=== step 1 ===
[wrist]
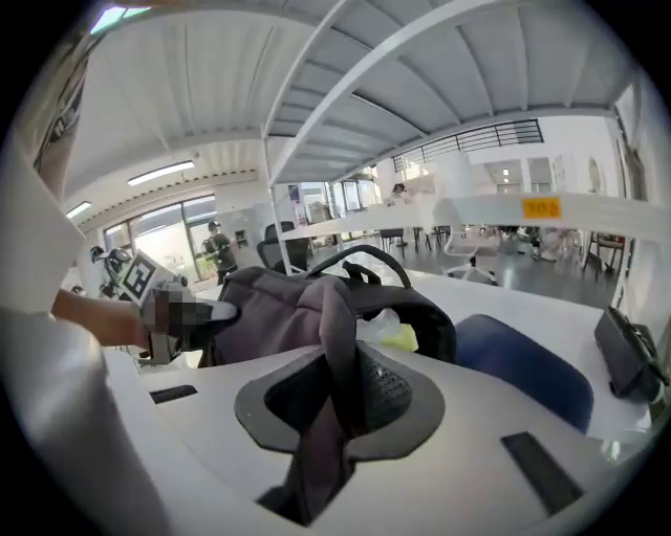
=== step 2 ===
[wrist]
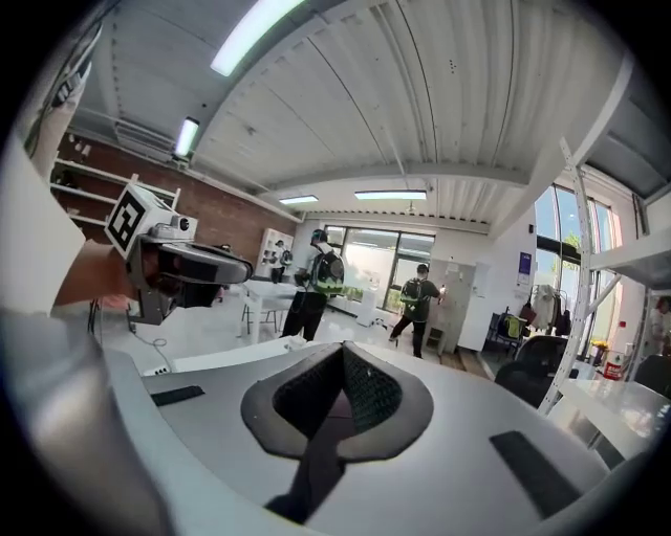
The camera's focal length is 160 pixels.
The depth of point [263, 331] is 2.27 m.
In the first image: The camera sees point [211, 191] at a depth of 3.13 m.
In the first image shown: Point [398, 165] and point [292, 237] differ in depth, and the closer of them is point [292, 237].
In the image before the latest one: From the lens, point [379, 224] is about 0.39 m away.
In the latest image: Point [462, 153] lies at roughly 1.40 m from the camera.
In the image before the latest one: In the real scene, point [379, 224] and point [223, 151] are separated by 3.70 m, point to point.
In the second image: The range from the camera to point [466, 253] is 3.00 m.
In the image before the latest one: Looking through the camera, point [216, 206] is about 3.25 m away.
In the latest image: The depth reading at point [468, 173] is 1.51 m.
